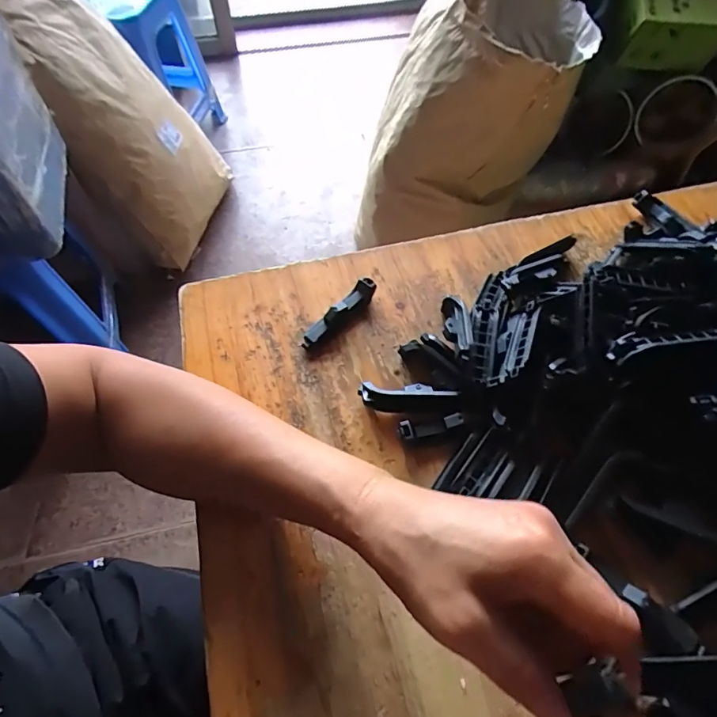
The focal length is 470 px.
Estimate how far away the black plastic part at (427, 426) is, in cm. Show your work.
Edge pixels: (398, 432), (465, 423)
Physical size ≈ 4.6 cm
Size in pixels = √((465 − 398)² + (432 − 423)²) = 68 px
Distance = focal length × physical size / size in pixels = 470 × 4.6 / 68 = 31.8 cm
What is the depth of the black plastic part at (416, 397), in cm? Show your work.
Edge pixels: (359, 395), (461, 397)
Physical size ≈ 7.2 cm
Size in pixels = √((461 − 359)² + (397 − 395)²) = 102 px
Distance = focal length × physical size / size in pixels = 470 × 7.2 / 102 = 33.2 cm
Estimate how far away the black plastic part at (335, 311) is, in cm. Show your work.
Edge pixels: (304, 349), (374, 281)
Physical size ≈ 7.6 cm
Size in pixels = √((374 − 304)² + (349 − 281)²) = 98 px
Distance = focal length × physical size / size in pixels = 470 × 7.6 / 98 = 36.4 cm
